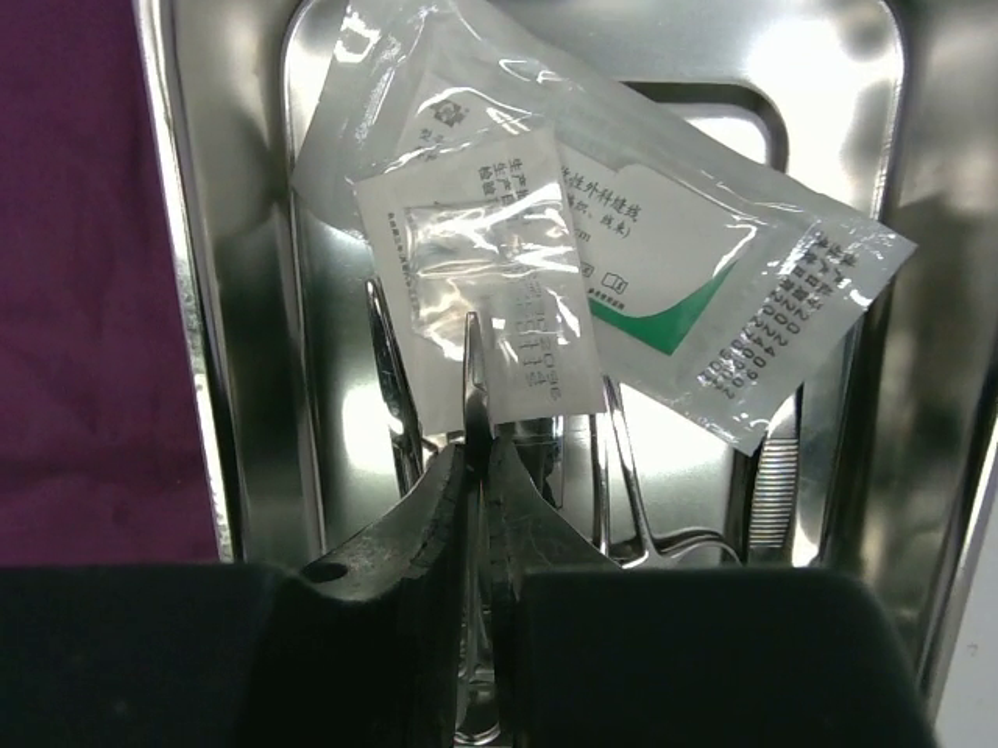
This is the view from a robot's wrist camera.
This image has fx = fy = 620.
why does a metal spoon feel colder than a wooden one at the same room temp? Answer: Metal conducts heat away from your hand faster than wood does.
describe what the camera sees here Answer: A gripper reaches over a metal tray holding sealed packets with Chinese text and several metal instruments, with a dark cloth to the left.
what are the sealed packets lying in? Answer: a shiny metal tray
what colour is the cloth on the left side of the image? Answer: The cloth is dark purple.
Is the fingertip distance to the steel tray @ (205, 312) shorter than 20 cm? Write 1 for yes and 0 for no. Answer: 1
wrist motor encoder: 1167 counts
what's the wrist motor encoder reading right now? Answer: 1167 counts
